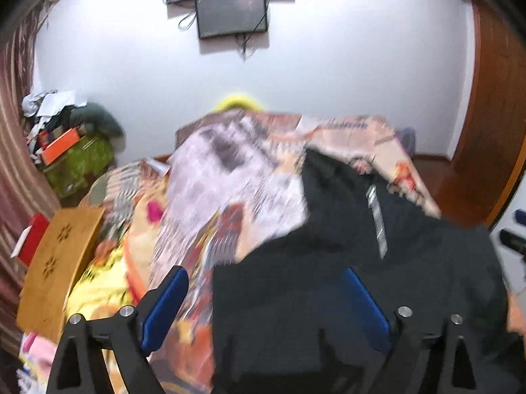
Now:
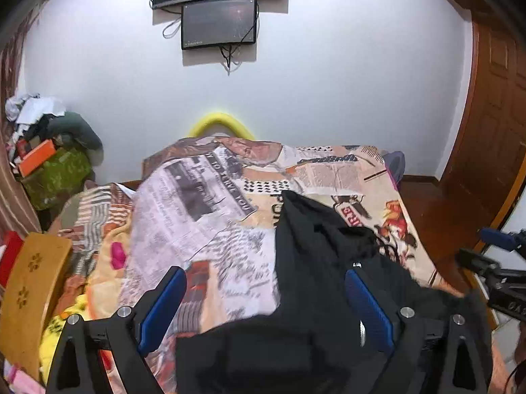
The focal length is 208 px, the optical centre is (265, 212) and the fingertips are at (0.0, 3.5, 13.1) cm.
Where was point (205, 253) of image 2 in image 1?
[239, 199]
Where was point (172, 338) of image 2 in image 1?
[209, 271]
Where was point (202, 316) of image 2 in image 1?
[238, 249]
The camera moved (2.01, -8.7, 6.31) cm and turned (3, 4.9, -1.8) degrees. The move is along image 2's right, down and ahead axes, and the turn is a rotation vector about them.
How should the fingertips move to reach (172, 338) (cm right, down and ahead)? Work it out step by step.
Match in image 1: (209, 271)
Lens distortion: too large to triangulate
Depth by eye ≈ 26.9 cm
Right of the camera ≈ -15.3 cm
Down from the camera ≈ 20.8 cm
From the fingertips = (right, down, depth) - fingertips = (-15.3, 20.8, 26.9) - (0.0, 3.5, 13.1) = (-15.3, 17.3, 13.8) cm
Between the fingers? no
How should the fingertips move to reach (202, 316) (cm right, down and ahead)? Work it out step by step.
Match in image 1: (238, 249)
Lens distortion: too large to triangulate
Depth by eye ≈ 30.1 cm
Right of the camera ≈ -10.5 cm
Down from the camera ≈ 17.4 cm
From the fingertips = (right, down, depth) - fingertips = (-10.5, 17.4, 30.1) - (0.0, 3.5, 13.1) = (-10.5, 13.9, 17.0) cm
Between the fingers? no
